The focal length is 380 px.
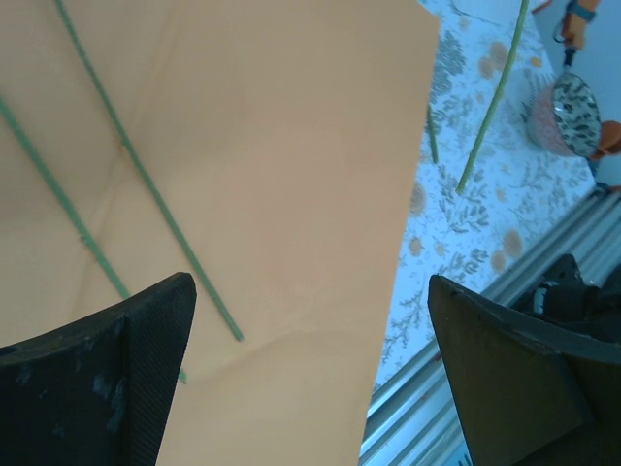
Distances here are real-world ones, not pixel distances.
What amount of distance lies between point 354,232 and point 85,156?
0.246 metres

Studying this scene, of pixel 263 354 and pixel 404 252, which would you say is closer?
pixel 263 354

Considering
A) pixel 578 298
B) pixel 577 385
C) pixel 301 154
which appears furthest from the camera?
pixel 578 298

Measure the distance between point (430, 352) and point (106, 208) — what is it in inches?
13.97

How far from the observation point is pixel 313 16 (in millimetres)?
392

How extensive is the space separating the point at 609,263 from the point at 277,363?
60.0 centimetres

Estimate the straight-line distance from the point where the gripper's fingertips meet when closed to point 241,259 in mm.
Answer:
191

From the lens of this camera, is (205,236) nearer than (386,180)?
Yes

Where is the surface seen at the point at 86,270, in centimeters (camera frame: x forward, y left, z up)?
(27.6, 16.1, -2.7)

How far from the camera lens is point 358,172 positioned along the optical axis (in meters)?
0.399

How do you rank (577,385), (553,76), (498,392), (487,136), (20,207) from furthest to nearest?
(553,76)
(487,136)
(20,207)
(498,392)
(577,385)

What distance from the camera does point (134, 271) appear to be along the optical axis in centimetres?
29.1

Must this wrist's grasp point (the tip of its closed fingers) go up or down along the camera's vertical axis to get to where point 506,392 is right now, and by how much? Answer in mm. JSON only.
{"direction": "down", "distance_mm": 18}

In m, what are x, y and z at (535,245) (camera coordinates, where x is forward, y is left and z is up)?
(0.531, -0.321, -0.016)

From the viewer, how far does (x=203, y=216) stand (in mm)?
319

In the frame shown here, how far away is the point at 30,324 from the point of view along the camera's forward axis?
25.8 centimetres

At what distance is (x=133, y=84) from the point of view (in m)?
0.303

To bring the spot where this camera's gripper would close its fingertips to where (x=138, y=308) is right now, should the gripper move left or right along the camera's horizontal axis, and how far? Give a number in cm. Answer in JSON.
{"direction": "left", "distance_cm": 4.8}

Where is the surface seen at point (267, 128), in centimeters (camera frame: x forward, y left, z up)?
(35.5, 3.7, 9.8)

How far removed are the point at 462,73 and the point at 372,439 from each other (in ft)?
1.485

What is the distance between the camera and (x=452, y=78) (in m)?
0.483

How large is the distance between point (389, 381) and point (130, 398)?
13.49 inches

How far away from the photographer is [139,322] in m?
0.102

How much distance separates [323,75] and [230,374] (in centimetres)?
30.1

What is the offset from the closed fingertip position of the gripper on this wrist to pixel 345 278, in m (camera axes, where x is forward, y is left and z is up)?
(0.230, -0.038, -0.025)

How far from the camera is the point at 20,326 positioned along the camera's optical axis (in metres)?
0.255
